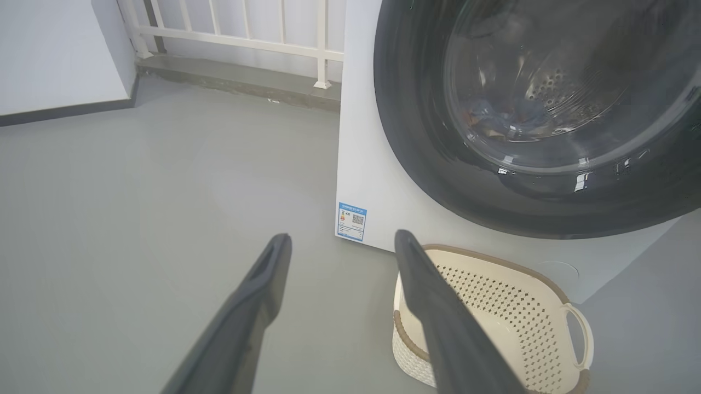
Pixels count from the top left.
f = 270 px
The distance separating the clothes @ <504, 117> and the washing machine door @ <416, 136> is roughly 160 mm.
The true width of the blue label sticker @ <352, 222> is 67 mm.
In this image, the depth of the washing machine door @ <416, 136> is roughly 419 mm.
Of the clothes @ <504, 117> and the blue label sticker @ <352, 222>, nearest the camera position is the clothes.
